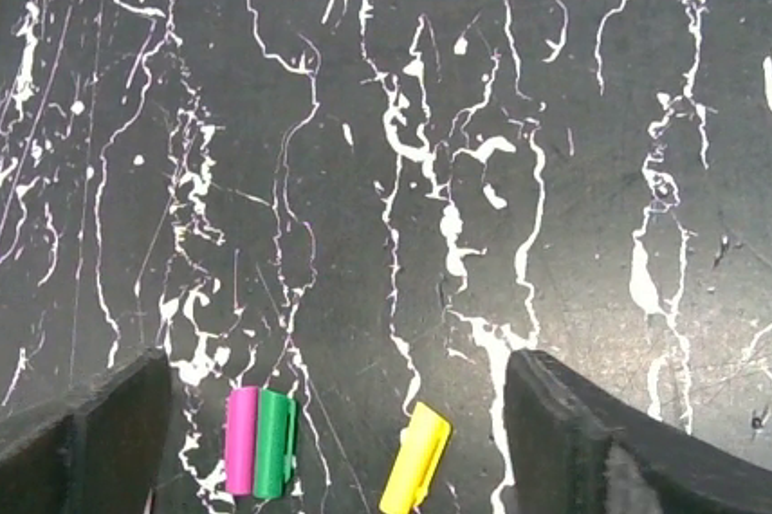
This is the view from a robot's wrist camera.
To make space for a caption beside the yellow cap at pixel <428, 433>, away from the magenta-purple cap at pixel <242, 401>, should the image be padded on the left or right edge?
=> right
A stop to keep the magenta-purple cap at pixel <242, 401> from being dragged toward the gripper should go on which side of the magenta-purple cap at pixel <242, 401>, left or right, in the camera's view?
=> right
